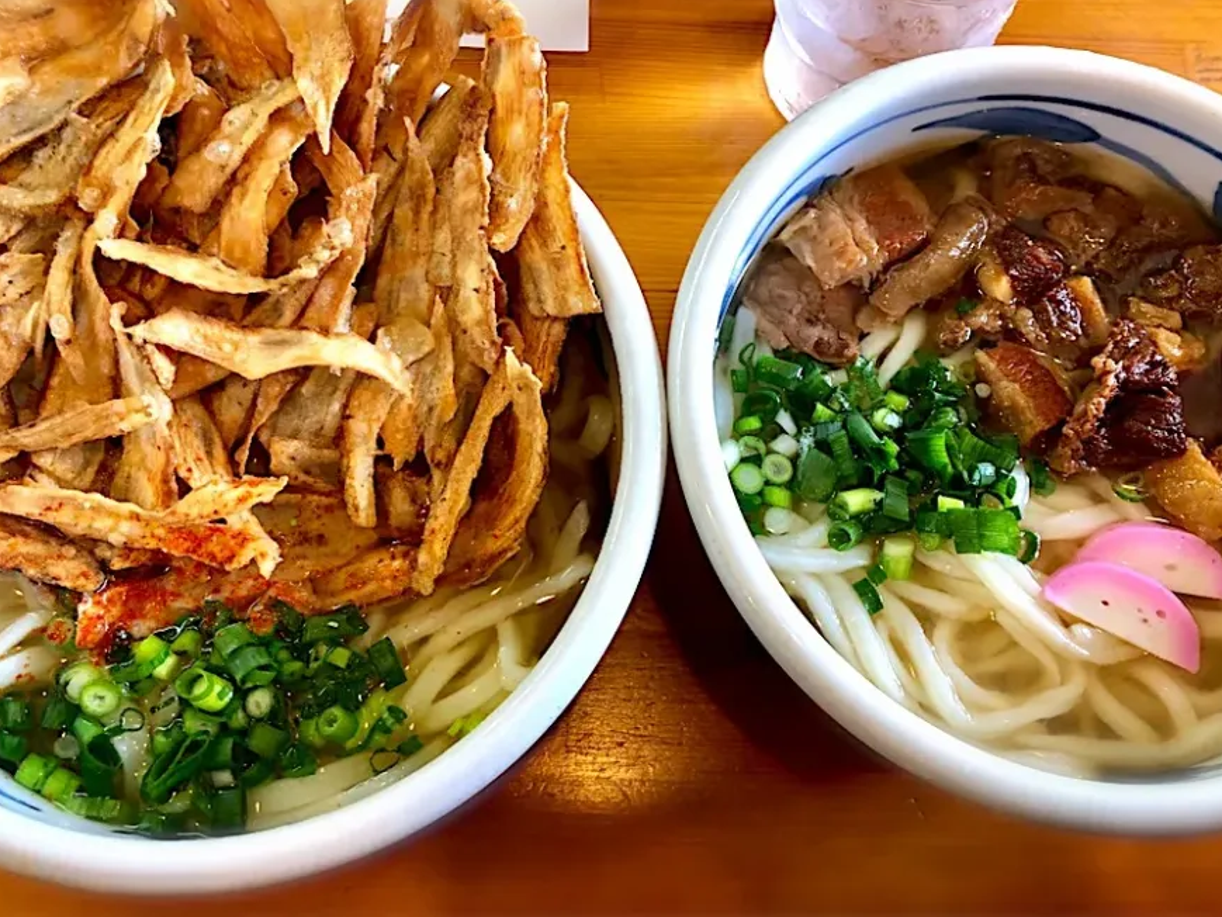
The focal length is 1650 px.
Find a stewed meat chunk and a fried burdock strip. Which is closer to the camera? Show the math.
Stewed meat chunk: pixel (859, 227), depth ≈ 47.8 cm
Fried burdock strip: pixel (128, 523), depth ≈ 40.3 cm
Depths: 40.3 < 47.8
Closer: fried burdock strip
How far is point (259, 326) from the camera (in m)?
0.421
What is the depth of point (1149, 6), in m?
0.593
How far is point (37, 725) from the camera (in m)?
0.419
